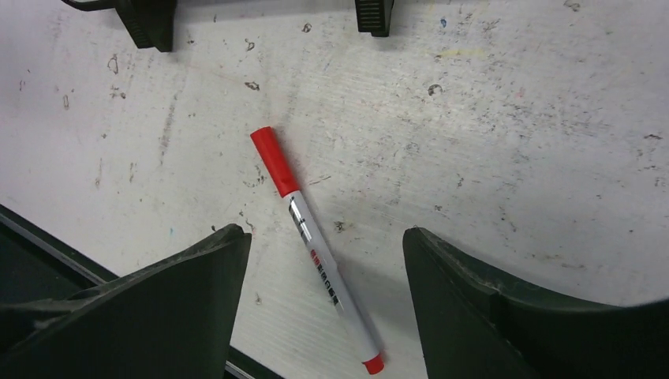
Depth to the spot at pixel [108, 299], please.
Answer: 66 millimeters or so.
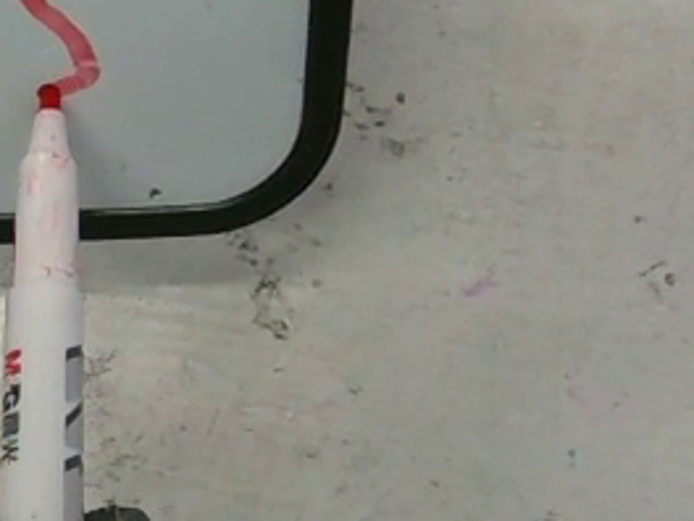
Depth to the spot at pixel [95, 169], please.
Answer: 168 millimeters or so.
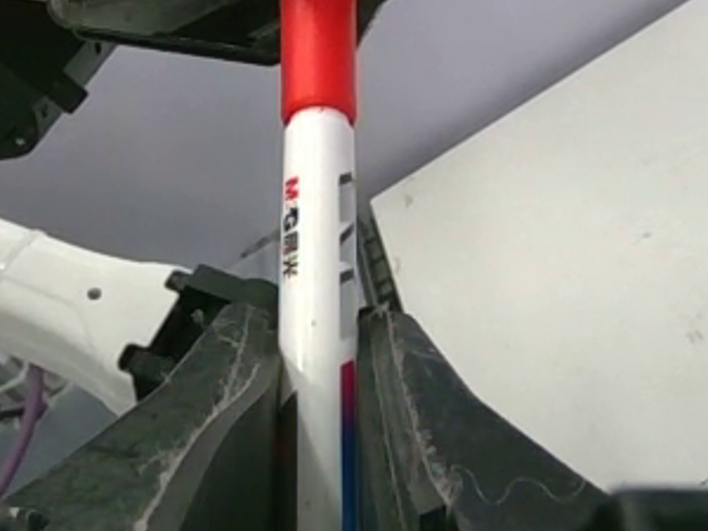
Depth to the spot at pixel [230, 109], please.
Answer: 746 millimeters or so.
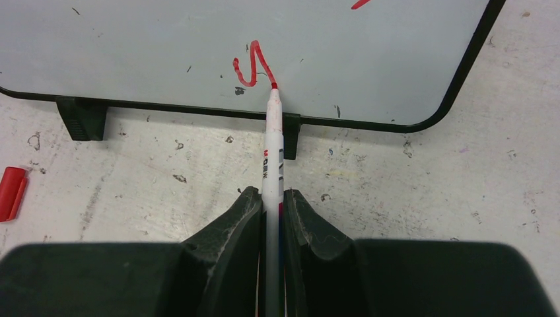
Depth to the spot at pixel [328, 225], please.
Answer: 91 millimeters or so.
